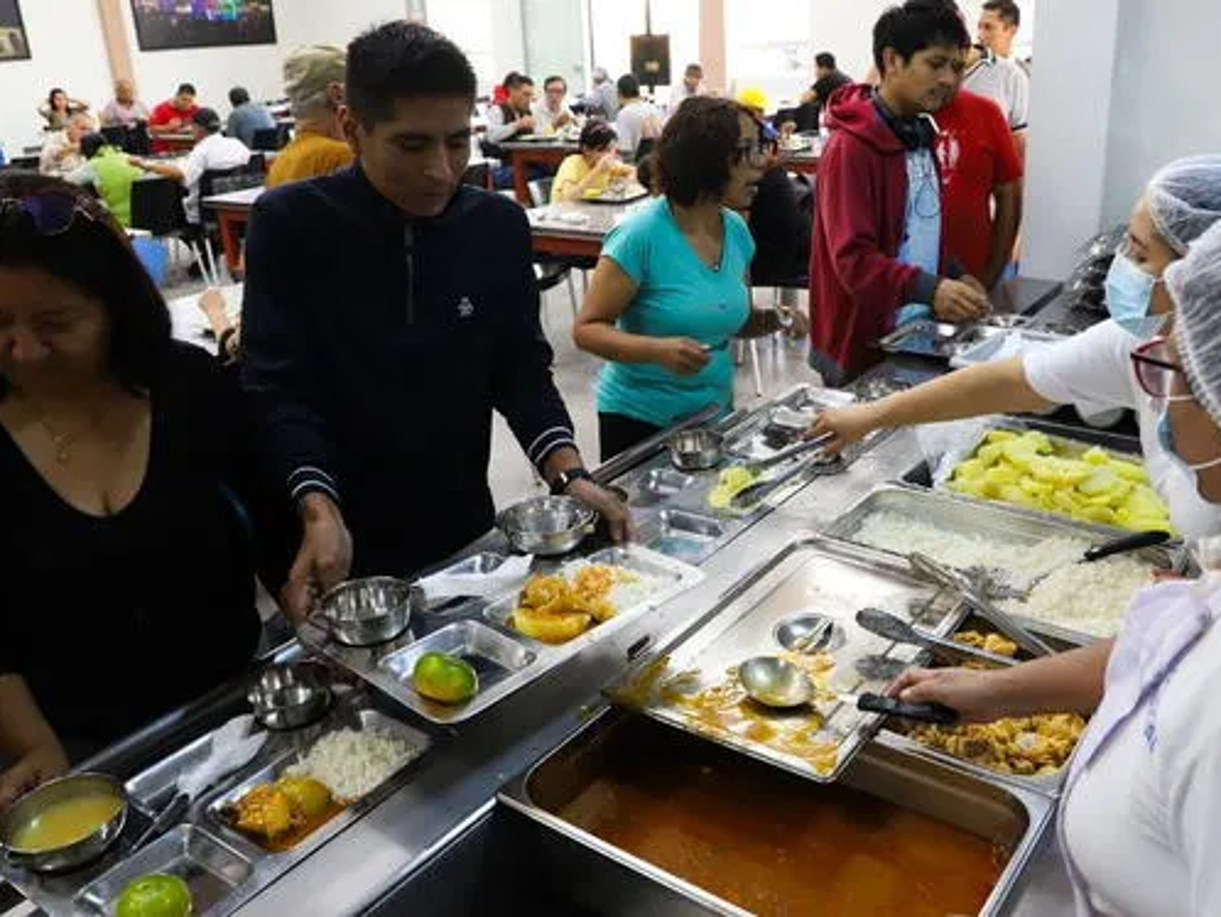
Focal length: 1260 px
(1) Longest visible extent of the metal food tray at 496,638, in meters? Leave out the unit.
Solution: 0.36
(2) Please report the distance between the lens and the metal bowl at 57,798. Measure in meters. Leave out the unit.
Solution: 1.07
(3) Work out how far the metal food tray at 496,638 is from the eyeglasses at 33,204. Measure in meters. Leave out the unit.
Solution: 0.59
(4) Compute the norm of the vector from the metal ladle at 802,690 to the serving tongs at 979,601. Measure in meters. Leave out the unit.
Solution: 0.24
